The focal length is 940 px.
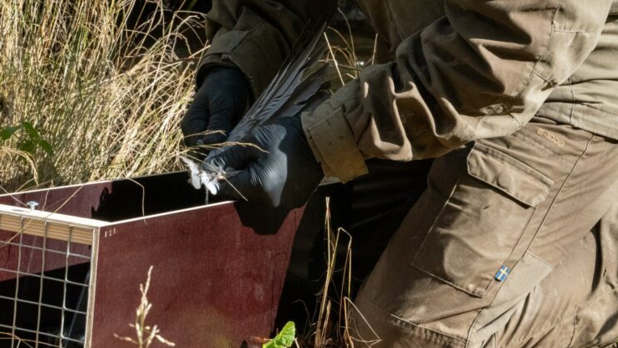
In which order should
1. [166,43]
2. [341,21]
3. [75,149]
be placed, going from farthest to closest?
[341,21] → [166,43] → [75,149]

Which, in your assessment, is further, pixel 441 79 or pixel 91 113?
pixel 91 113

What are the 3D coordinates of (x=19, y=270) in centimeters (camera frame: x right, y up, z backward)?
(-74, -25, -239)

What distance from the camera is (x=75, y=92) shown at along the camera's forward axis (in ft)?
11.9

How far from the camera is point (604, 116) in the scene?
276 cm

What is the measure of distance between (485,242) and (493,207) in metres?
0.10

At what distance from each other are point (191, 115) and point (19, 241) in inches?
37.1

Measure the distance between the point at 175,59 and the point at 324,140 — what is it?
7.59 ft

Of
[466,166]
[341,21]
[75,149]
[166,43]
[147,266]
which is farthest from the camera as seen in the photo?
[341,21]

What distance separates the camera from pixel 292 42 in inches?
133

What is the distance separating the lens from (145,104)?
405cm

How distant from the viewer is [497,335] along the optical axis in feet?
9.23

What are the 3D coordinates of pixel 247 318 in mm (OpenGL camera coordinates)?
(-169, -400, -2606)

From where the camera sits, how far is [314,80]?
297cm

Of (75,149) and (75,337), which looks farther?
(75,149)

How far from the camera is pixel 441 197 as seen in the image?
9.03ft

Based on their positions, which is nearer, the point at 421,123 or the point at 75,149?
the point at 421,123

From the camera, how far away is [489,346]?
9.21 feet

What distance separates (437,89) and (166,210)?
870 mm

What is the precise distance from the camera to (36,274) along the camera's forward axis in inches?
88.5

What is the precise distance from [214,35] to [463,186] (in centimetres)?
131

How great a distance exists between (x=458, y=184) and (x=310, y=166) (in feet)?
1.43

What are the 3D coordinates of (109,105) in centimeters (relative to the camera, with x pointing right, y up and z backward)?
(-78, 27, -367)
